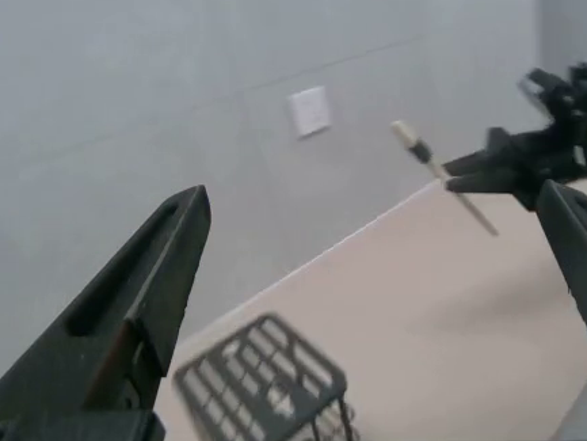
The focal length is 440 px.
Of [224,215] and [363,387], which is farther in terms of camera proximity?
[224,215]

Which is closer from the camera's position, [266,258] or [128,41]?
[128,41]

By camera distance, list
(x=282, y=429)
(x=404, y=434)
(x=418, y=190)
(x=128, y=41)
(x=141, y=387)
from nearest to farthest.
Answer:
(x=141, y=387)
(x=282, y=429)
(x=404, y=434)
(x=128, y=41)
(x=418, y=190)

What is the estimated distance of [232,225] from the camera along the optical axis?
2.868ft

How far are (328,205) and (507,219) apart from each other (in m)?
0.440

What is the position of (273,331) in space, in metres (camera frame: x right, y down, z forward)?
(-0.018, 0.108, 0.435)

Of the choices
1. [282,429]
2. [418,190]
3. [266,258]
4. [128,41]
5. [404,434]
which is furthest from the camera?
[418,190]

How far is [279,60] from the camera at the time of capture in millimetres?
871

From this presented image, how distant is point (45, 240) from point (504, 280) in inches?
30.61

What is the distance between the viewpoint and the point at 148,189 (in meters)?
0.765

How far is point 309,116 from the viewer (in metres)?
0.941

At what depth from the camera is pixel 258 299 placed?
941 millimetres

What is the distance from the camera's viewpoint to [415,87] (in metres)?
1.134

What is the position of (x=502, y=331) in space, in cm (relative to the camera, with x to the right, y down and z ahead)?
(33.4, 17.8, 67.3)

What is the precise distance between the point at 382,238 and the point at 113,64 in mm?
692

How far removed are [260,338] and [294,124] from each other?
58.4cm

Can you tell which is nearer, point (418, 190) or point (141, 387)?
point (141, 387)

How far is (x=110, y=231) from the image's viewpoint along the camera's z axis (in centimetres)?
74.1

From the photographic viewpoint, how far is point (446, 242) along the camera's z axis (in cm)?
99.2

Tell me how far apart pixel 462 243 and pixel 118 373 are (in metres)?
0.982

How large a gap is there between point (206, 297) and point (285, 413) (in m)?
0.547

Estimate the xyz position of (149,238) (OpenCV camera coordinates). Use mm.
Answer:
(-33, 4, 107)

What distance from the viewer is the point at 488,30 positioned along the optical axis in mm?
1310
